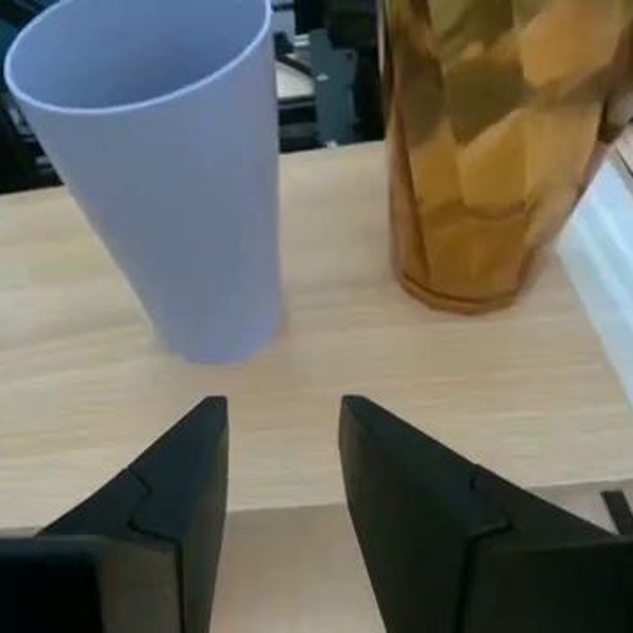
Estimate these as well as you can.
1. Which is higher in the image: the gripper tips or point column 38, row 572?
the gripper tips
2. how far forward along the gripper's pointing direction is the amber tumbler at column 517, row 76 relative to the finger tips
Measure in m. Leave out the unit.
0.071
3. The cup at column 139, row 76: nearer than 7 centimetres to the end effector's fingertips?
no
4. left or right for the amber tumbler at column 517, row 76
right
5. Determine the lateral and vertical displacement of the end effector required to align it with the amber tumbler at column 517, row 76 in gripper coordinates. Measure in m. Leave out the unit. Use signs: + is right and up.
[0.065, 0.064]
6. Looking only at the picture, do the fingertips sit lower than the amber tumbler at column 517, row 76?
yes
